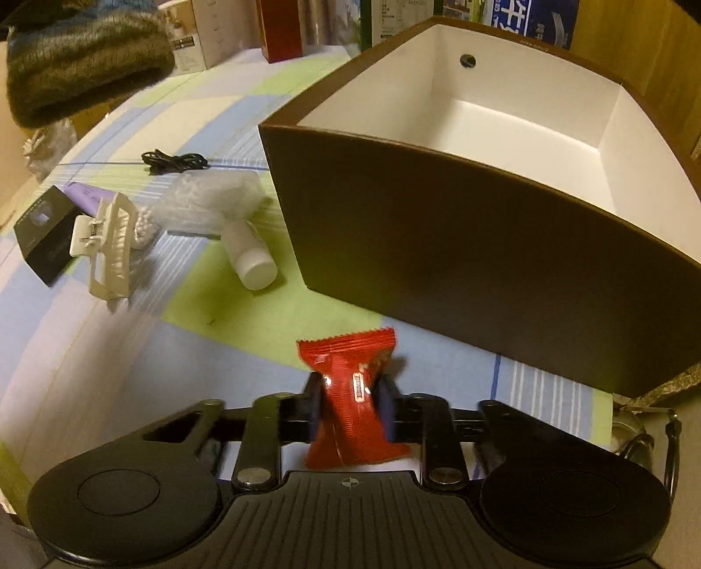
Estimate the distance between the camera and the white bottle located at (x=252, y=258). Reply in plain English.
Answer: 19.6 cm from the camera.
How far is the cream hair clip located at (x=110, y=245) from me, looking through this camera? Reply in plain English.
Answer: About 19.6 cm.
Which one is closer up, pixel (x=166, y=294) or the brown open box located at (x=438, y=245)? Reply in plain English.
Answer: The brown open box located at (x=438, y=245) is nearer the lens.
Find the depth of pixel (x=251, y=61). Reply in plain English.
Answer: Pixel (x=251, y=61) sits about 49.6 cm away.
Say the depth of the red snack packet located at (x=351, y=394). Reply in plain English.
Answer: Its depth is about 12.6 cm.
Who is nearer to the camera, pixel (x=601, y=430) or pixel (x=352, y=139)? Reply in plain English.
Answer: Pixel (x=352, y=139), it seems.
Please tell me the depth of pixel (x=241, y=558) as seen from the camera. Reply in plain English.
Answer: About 3.6 cm.
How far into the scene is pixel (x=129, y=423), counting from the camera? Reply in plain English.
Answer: Pixel (x=129, y=423) sits about 16.2 cm away.
